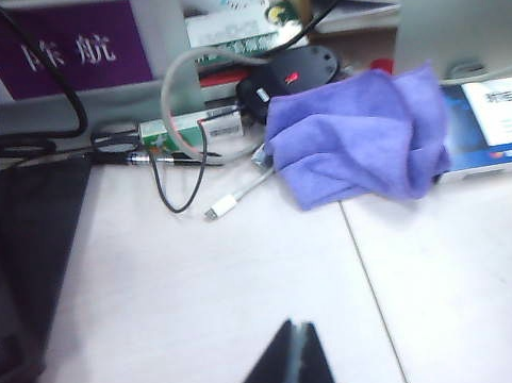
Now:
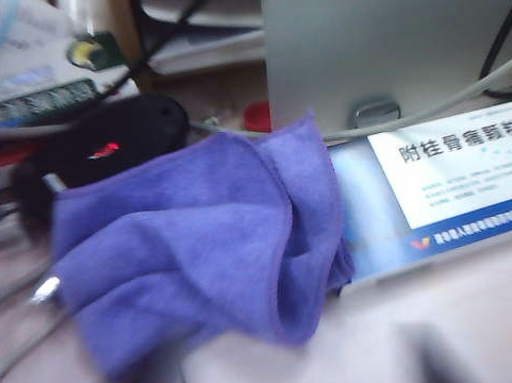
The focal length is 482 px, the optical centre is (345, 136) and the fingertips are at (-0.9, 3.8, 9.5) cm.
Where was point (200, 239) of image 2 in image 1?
[356, 133]
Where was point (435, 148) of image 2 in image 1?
[511, 96]
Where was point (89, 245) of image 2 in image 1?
[291, 130]
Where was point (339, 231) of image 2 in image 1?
[443, 137]
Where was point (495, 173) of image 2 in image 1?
out of view
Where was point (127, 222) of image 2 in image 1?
[313, 119]
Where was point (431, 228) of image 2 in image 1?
[504, 146]
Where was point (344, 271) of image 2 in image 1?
[445, 163]
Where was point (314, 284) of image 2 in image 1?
[427, 165]
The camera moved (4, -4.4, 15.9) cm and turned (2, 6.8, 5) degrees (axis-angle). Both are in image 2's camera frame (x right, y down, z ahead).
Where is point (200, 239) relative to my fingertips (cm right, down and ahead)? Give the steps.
Match in image 1: (356, 133)
Lens distortion: small
Without the rotation = (356, 133) rotated by (-2, -6.8, -5) degrees = (299, 151)
Disparity in x = 299 − 200 = 99 px
Pixels from centre = 299 − 345 = -46 px
Depth = (focal length × move right − pixels from centre × move ahead) / disparity = (482 × 4 − (-46) × 15.9) / 99 = (1928 − (-731.4)) / 99 = 2659.4 / 99 = 26.9 cm
Right of the camera = (x − centre x) × depth / focal length = (200 − 345) × 26.9 / 482 = -8.1 cm
Down from the camera = (y − centre y) × depth / focal length = (239 − 136) × 26.9 / 482 = 5.7 cm
From the fingertips = (right, down, depth) − fingertips = (-8.1, 5.7, 26.9) − (-0.9, 3.8, 9.5) = (-7.2, 1.9, 17.4) cm
Would closing now pinch that exact spot? no
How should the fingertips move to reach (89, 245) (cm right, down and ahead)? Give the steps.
Match in image 1: (291, 130)
Lens distortion: small
Without the rotation = (291, 130) rotated by (-2, -6.8, -5) degrees = (232, 154)
Disparity in x = 232 − 89 = 143 px
Pixels from centre = 232 − 345 = -113 px
Depth = (focal length × move right − pixels from centre × move ahead) / disparity = (482 × 4 − (-113) × 15.9) / 143 = (1928 − (-1796.7)) / 143 = 3724.7 / 143 = 26.0 cm
Right of the camera ≈ -13.6 cm
Down from the camera ≈ 5.9 cm
From the fingertips = (right, down, depth) − fingertips = (-13.6, 5.9, 26.0) − (-0.9, 3.8, 9.5) = (-12.7, 2.1, 16.5) cm
Would closing now pinch that exact spot? no
